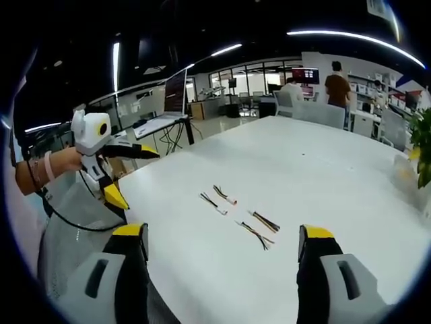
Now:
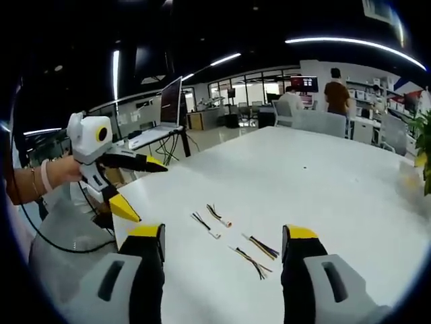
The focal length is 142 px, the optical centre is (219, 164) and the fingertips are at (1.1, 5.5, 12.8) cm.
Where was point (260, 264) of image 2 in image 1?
[264, 236]
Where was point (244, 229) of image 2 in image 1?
[249, 206]
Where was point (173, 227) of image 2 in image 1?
[182, 206]
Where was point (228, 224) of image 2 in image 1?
[234, 202]
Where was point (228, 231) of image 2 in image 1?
[234, 208]
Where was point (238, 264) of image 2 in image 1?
[243, 236]
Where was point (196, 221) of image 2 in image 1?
[204, 200]
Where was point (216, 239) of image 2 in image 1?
[223, 215]
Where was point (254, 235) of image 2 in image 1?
[257, 211]
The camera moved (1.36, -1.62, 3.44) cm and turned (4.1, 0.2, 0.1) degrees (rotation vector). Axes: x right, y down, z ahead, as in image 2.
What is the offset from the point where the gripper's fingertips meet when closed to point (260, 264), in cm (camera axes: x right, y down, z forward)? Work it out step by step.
Same point in image 1: (264, 236)
Lens distortion: too large to triangulate
Depth by eye ≈ 18.9 cm
Right of the camera ≈ 7.0 cm
Down from the camera ≈ 17.0 cm
From the fingertips = (right, down, depth) - fingertips = (7.0, 17.0, 18.9) - (1.1, 5.5, 12.8) = (5.9, 11.5, 6.1) cm
Between the fingers? no
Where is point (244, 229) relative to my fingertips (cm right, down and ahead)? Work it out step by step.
Same point in image 1: (249, 206)
Lens distortion: too large to triangulate
Depth by eye ≈ 26.8 cm
Right of the camera ≈ 5.2 cm
Down from the camera ≈ 13.6 cm
From the fingertips = (right, down, depth) - fingertips = (5.2, 13.6, 26.8) - (1.1, 5.5, 12.8) = (4.1, 8.1, 14.0) cm
Between the fingers? no
